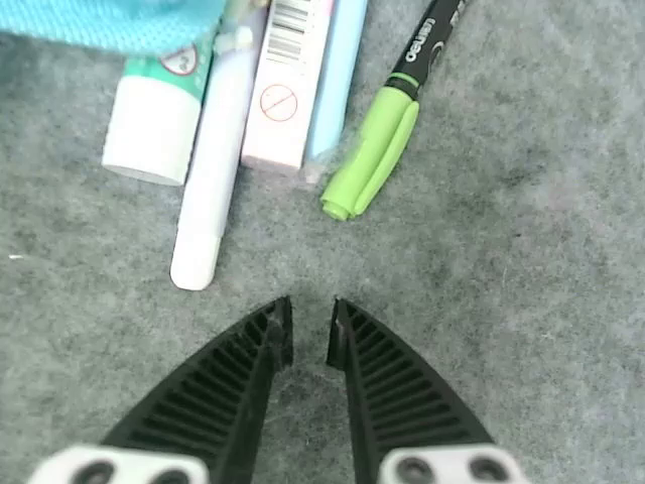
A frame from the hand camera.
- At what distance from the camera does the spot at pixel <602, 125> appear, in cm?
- About 15.9 cm from the camera.
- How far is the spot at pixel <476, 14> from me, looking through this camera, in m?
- It's roughly 0.148 m from the lens.
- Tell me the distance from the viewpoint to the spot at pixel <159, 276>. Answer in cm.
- Maybe 12.4 cm.
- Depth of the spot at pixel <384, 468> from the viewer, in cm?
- The camera is 7.1 cm from the spot at pixel <384, 468>.
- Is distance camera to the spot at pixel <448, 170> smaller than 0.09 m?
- no
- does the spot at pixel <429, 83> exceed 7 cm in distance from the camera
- yes
